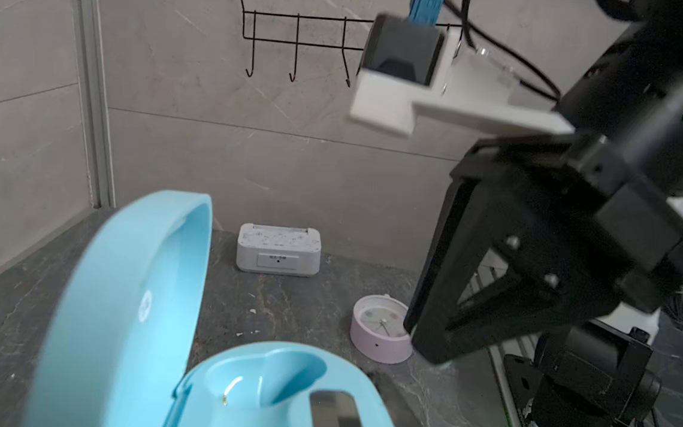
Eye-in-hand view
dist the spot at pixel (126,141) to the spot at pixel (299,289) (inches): 18.6
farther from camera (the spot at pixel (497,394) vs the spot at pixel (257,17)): spot at pixel (257,17)
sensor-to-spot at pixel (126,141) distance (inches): 30.2
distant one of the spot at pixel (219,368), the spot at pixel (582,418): spot at pixel (582,418)
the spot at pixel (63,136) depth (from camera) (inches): 26.5
